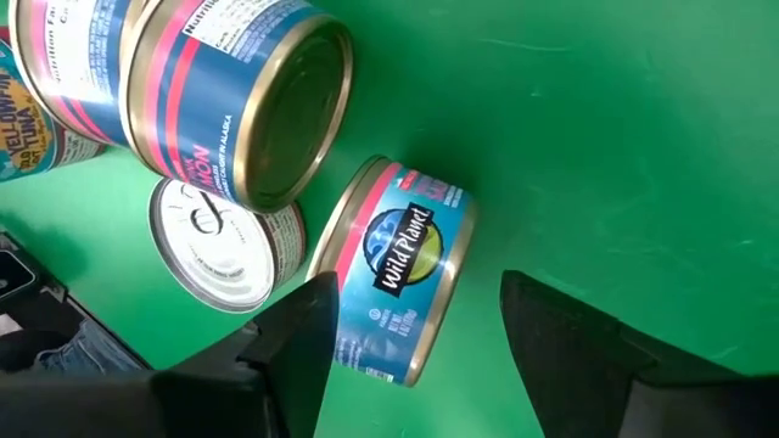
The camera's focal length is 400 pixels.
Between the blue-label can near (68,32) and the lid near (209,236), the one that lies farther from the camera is the lid.
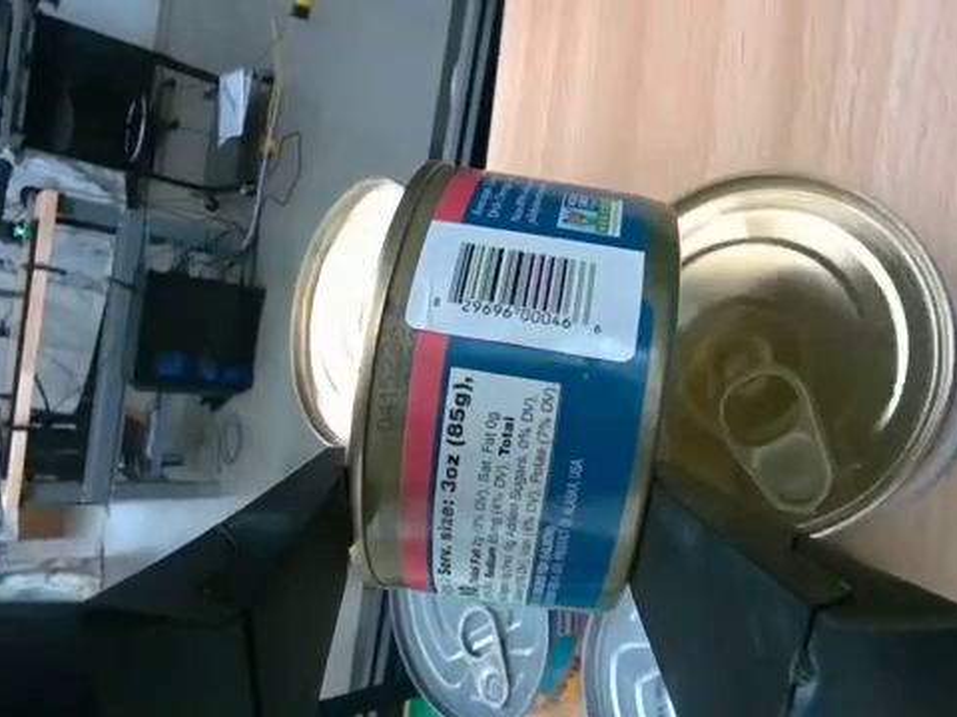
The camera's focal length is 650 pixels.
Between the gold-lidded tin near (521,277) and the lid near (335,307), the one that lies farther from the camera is the lid.
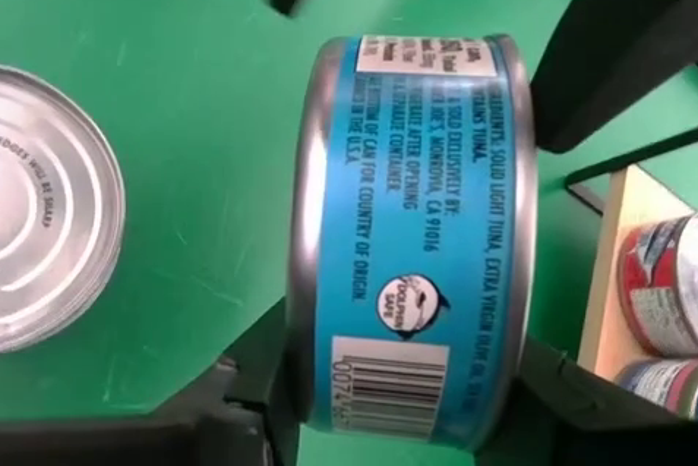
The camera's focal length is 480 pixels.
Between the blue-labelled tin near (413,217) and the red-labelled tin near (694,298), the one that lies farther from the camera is the red-labelled tin.
